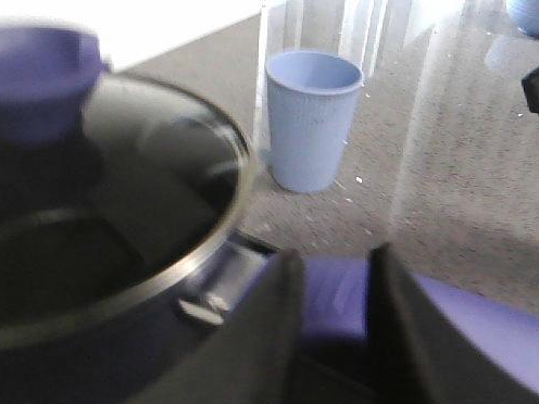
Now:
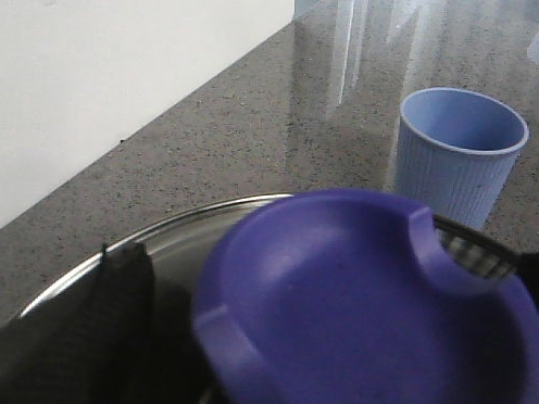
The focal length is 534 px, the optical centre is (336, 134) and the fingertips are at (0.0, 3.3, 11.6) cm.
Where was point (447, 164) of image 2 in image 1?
[289, 101]
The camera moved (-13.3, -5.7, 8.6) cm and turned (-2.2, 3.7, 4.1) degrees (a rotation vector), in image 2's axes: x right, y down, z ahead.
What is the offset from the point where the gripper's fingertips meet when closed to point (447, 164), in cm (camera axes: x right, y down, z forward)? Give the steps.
In image 1: (289, 101)
Lens distortion: small
With the camera's turn undone = (289, 101) rotated by (2.2, -3.7, -4.1) degrees = (251, 85)
Disparity in x = 251 - 447 = -196 px
Pixels from centre = 251 - 336 = -85 px
Depth = (focal length * move right - pixels from centre * move ahead) / disparity = (534 * (-13.3) - (-85) * 8.6) / (-196) = (-7102.2 - (-731)) / (-196) = -6371.2 / (-196) = 32.5 cm
Right of the camera = (x - centre x) * depth / focal length = (447 - 336) * 32.5 / 534 = 6.8 cm
Down from the camera = (y - centre y) * depth / focal length = (164 - 134) * 32.5 / 534 = 1.8 cm
From the fingertips = (right, down, depth) - fingertips = (6.8, 1.8, 32.5) - (0.0, 3.3, 11.6) = (6.8, -1.5, 20.9) cm
Would the fingertips close on that exact spot? no
